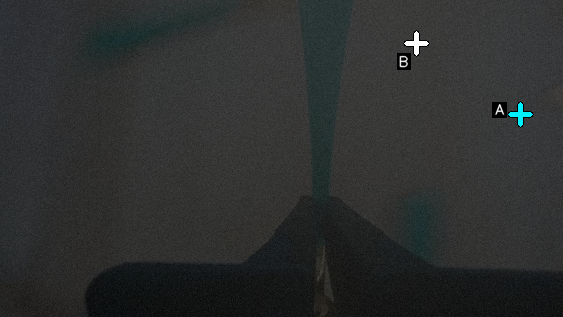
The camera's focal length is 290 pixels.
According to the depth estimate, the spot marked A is one hundred sixty-three millimetres from the camera.
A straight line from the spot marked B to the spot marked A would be seventy-two millimetres long.
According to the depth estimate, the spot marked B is one hundred sixty-nine millimetres from the camera.
